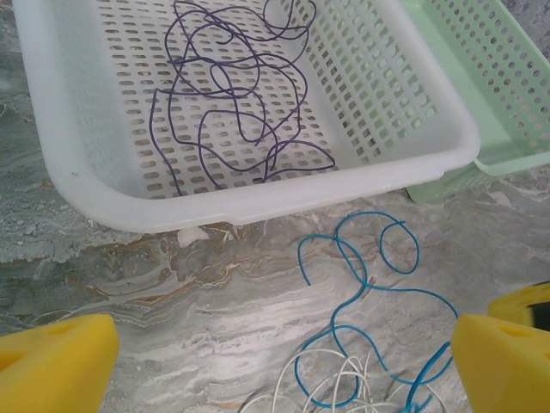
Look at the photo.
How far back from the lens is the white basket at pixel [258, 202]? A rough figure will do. Roughly 15 cm from the viewpoint.
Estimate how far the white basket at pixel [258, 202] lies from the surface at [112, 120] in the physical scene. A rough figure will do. Around 16 cm.
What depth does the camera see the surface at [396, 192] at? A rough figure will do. The camera is 34 cm from the surface at [396, 192].
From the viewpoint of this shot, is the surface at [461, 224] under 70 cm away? yes
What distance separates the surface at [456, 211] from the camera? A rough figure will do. It's roughly 36 cm from the lens.
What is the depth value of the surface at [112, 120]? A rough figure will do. 24 cm.
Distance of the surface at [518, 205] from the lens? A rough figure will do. It's about 40 cm away.
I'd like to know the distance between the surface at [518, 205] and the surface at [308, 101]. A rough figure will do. Approximately 29 cm.
